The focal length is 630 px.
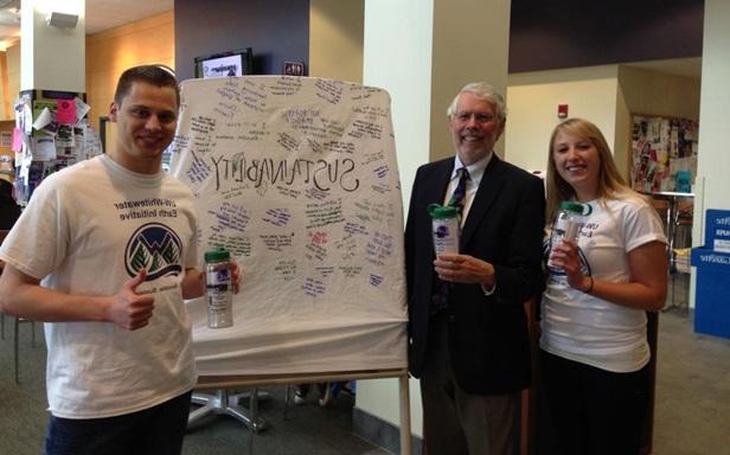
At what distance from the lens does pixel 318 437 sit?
10.4ft

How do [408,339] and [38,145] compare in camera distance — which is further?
[38,145]

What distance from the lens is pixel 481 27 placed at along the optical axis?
2.93m

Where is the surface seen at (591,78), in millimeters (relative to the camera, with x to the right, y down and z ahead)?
(2685, -1760, 7402)

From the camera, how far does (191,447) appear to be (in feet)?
9.96

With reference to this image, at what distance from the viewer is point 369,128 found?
2.12m

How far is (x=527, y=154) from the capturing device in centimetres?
819

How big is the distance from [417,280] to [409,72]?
4.06ft

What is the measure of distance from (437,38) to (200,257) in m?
1.50

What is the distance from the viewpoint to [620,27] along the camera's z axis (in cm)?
695

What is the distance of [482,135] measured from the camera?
5.95ft

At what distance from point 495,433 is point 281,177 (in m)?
1.02

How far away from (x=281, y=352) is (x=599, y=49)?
21.3 ft

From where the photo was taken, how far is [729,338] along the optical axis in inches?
201

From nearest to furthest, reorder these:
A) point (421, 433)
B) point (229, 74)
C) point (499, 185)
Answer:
point (499, 185) → point (421, 433) → point (229, 74)

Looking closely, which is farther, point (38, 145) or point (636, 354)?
point (38, 145)

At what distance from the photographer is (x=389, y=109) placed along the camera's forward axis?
216 centimetres

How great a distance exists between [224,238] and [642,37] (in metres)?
6.32

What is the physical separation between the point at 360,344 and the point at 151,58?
8.42 metres

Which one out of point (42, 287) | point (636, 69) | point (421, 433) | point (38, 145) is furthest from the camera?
point (636, 69)

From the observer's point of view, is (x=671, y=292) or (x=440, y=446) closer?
(x=440, y=446)

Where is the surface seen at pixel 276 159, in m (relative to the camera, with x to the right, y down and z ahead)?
(-0.28, -0.22, 1.99)

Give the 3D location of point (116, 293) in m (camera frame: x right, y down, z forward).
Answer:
(-0.56, 0.15, 1.40)
